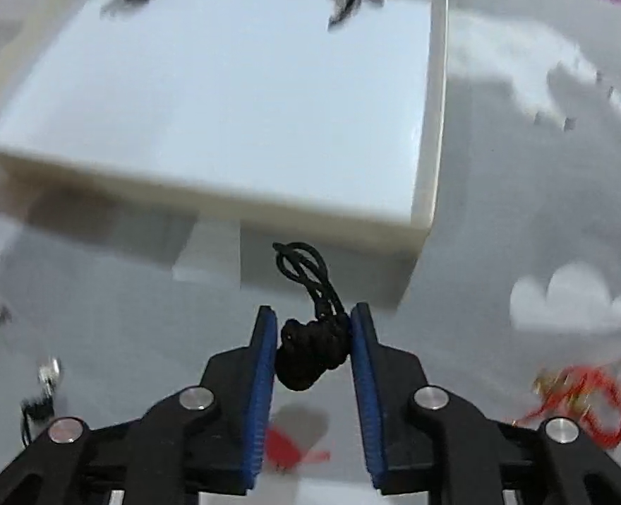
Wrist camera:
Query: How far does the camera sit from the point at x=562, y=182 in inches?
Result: 8.5 inches.
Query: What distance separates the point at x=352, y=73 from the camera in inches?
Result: 10.2 inches.
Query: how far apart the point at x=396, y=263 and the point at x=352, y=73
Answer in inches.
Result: 5.1 inches.
